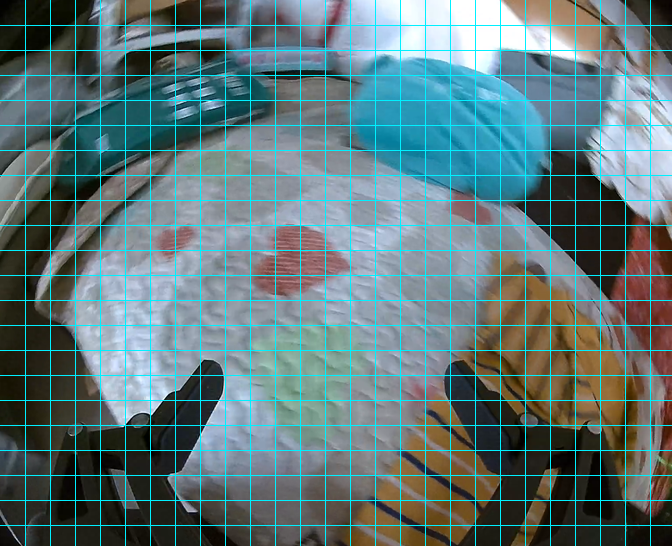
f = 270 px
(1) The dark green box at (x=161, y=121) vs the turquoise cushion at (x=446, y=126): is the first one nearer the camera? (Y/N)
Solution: Y
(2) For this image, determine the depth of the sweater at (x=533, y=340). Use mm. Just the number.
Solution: 236
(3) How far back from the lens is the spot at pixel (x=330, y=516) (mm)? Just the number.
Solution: 132
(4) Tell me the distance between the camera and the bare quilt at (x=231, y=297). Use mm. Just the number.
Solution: 221
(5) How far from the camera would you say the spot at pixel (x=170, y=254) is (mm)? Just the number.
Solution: 228
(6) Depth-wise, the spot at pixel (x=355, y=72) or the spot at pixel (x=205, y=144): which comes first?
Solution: spot at pixel (x=205, y=144)
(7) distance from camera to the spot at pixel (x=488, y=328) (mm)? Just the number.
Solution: 237
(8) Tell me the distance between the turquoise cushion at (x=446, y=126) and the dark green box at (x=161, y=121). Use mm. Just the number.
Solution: 409
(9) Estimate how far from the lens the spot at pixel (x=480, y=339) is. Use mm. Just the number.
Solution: 248
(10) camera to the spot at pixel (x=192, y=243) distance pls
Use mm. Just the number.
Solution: 240
